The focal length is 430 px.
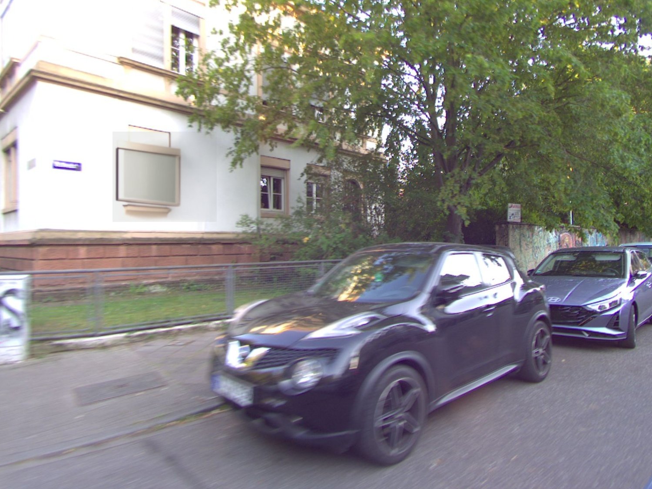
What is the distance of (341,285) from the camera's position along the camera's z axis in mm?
4149

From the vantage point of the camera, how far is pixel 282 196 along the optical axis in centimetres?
1548

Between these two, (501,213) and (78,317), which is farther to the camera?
(501,213)

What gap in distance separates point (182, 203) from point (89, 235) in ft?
8.58

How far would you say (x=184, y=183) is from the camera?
12.7 metres

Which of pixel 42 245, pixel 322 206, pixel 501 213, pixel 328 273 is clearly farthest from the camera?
pixel 501 213

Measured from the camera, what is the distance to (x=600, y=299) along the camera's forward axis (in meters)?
6.22

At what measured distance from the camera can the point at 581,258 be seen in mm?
7908

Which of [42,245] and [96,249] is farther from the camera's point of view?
[96,249]

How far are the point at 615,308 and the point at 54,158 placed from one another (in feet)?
36.4

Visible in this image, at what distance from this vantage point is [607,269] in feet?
24.7

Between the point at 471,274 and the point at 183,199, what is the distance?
377 inches

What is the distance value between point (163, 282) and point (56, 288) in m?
2.35

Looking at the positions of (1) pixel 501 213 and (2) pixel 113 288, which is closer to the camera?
(2) pixel 113 288

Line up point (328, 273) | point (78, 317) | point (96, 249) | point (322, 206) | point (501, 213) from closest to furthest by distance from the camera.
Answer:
point (328, 273), point (78, 317), point (96, 249), point (322, 206), point (501, 213)

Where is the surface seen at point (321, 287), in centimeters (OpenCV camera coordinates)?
(-4, 41, 430)

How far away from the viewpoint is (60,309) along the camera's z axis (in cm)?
852

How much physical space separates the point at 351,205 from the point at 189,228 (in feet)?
17.3

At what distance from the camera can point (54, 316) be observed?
307 inches

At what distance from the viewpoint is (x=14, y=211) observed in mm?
11546

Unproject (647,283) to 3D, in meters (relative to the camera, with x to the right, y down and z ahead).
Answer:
(5.24, 0.62, 6.84)

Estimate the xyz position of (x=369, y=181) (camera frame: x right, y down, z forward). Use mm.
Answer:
(1137, -1595, 11178)

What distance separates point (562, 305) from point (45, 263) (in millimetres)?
10117
